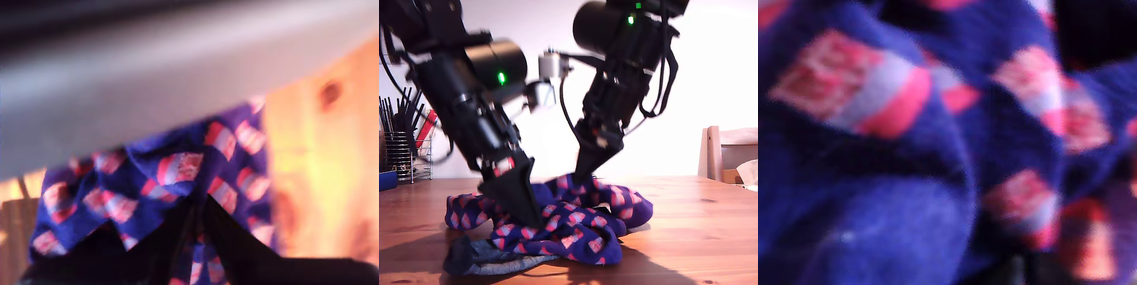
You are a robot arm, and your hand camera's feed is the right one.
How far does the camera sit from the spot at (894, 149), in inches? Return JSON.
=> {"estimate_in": 3.9}
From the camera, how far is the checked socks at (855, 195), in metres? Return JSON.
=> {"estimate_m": 0.095}
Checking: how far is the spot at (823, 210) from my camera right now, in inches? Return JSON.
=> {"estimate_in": 3.7}
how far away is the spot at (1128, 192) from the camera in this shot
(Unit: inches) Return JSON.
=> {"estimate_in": 4.7}
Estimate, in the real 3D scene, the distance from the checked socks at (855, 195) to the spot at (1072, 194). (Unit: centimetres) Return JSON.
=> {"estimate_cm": 5.0}
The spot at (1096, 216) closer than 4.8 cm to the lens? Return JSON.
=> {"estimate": false}
